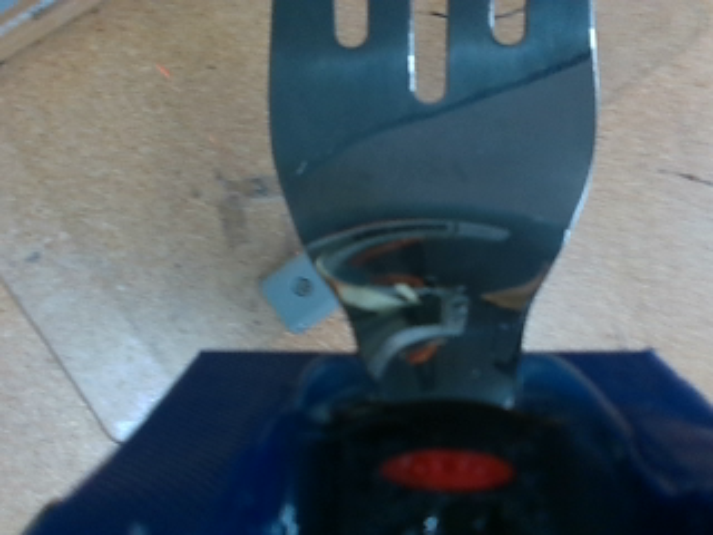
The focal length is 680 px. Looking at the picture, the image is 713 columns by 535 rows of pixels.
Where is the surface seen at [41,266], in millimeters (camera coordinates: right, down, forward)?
(-145, 0, 304)

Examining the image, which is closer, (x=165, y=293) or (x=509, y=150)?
(x=509, y=150)

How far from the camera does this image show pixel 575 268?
0.323 meters

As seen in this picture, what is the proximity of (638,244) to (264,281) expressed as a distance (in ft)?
0.582

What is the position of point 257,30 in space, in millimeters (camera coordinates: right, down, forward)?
(-51, -110, 318)

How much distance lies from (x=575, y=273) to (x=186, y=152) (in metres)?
0.190

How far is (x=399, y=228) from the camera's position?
10.7 centimetres

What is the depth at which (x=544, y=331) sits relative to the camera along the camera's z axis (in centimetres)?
32.0

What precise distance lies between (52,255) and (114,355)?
52 mm

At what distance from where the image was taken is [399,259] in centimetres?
10.7

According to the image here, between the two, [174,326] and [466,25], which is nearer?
[466,25]

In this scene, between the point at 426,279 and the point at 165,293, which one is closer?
the point at 426,279

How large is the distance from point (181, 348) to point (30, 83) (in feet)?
0.450

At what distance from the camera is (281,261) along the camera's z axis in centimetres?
31.3

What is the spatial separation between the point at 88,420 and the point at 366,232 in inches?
9.53

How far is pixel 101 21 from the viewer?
1.024 ft

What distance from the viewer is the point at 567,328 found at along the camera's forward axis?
12.65 inches

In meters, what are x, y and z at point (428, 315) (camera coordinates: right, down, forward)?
(0.010, 0.008, 0.106)

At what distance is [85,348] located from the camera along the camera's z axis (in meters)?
0.304

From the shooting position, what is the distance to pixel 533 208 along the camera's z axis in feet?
0.348
